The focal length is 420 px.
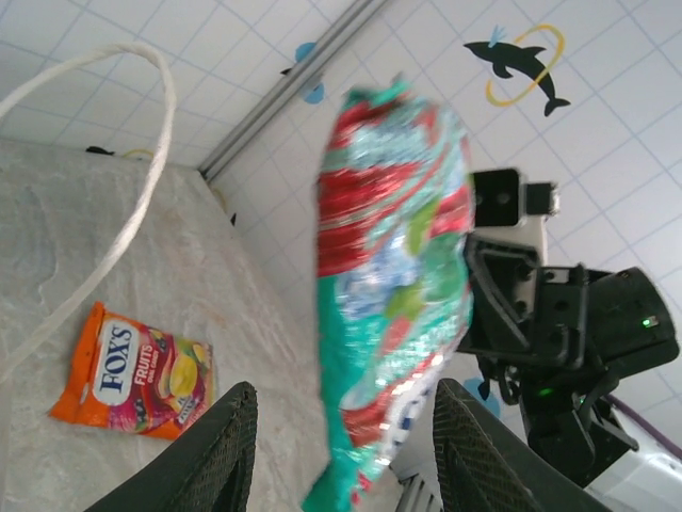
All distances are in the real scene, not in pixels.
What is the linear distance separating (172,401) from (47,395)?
4.48 inches

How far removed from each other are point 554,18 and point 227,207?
67.6cm

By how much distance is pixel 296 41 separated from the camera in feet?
2.342

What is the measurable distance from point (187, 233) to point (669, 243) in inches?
29.16

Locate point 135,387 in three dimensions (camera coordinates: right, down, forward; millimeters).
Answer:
(-209, 133, 425)

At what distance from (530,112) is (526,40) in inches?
4.38

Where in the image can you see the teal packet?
(392, 277)

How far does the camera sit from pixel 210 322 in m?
0.600

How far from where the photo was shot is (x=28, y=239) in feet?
1.497

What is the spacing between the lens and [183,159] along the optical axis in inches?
32.15

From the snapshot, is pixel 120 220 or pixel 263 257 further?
pixel 263 257

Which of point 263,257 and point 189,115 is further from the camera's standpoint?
point 263,257

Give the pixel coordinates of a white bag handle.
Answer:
(142, 205)

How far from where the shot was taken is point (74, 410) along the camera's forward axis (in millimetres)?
378

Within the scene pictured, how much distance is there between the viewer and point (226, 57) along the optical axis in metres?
0.650

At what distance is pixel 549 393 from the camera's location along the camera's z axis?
1.069 feet

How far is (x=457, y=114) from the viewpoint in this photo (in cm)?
69.9

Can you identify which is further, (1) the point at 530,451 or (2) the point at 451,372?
(2) the point at 451,372

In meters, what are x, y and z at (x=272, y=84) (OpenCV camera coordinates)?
(-0.127, -0.324, 0.780)
